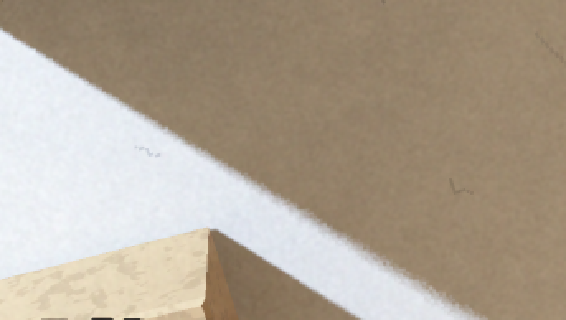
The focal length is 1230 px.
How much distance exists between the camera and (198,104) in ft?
0.591

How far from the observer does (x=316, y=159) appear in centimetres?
18.4

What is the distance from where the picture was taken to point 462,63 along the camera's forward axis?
0.588 feet

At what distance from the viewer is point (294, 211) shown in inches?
7.38

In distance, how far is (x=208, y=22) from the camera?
17.5 centimetres

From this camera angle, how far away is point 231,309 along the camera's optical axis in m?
0.189

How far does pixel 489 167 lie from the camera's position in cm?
18.6

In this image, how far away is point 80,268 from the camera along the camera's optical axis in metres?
0.186

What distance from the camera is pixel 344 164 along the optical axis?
185 millimetres

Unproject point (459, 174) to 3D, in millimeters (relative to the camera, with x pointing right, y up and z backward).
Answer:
(26, -2, -186)

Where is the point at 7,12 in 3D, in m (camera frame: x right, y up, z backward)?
(-0.039, 0.021, -0.174)
